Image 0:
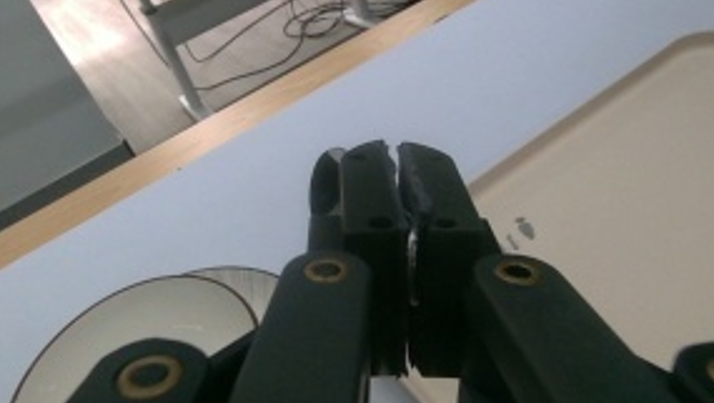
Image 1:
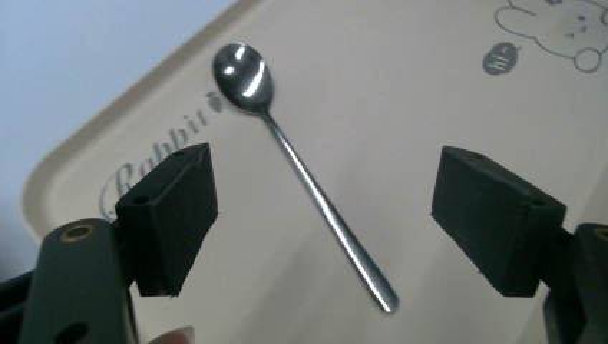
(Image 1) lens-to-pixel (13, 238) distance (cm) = 18.2
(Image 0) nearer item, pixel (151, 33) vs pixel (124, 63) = pixel (151, 33)
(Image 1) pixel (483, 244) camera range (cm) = 8.3
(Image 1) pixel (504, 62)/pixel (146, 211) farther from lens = pixel (504, 62)
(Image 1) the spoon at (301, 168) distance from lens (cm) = 18.2
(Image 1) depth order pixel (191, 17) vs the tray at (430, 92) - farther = pixel (191, 17)
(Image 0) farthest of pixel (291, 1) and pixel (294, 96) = pixel (291, 1)
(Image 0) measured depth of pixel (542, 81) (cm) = 46.2
